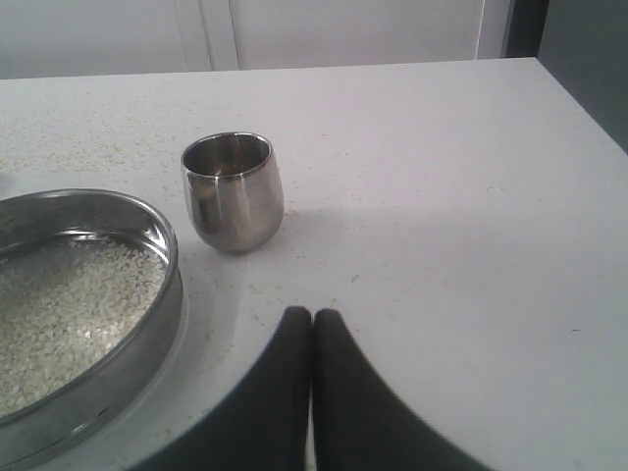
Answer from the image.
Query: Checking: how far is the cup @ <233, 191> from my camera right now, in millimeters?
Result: approximately 351 mm
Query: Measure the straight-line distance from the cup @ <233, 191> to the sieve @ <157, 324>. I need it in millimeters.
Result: approximately 108 mm
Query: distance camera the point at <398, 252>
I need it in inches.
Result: approximately 15.0 in
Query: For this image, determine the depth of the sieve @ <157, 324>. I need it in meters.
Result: approximately 0.290 m
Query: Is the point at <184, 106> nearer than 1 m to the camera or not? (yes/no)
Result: yes
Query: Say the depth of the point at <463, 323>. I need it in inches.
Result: approximately 12.6 in
